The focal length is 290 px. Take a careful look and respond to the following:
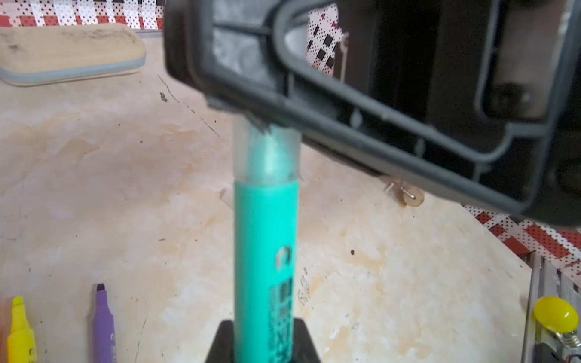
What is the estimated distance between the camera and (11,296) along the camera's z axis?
20.3 centimetres

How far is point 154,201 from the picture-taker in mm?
304

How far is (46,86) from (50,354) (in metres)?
0.29

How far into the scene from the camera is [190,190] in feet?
1.09

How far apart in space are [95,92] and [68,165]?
0.12m

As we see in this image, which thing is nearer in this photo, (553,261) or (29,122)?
(29,122)

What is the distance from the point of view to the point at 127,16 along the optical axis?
0.50 meters

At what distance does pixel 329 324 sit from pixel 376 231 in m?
0.16

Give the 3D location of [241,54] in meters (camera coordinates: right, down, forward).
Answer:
(-0.008, -0.019, 0.045)

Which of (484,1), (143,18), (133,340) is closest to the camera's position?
(484,1)

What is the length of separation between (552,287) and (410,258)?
296mm

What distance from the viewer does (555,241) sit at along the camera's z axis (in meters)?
0.57

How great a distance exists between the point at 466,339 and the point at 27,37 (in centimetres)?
62.9

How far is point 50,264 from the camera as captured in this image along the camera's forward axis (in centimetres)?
22.6

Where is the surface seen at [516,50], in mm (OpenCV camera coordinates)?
(47, -26, 65)

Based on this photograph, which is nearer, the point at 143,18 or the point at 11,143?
the point at 11,143

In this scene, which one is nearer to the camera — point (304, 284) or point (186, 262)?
point (186, 262)

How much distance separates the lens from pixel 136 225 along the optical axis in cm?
27.9

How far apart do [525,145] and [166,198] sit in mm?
310

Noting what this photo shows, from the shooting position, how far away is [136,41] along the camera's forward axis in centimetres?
38.9

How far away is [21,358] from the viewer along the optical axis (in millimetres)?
180

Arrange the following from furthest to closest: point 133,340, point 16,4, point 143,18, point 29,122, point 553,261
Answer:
point 553,261 → point 143,18 → point 16,4 → point 29,122 → point 133,340

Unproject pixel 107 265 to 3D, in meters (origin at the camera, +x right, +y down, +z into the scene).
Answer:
(-0.165, 0.071, 0.245)
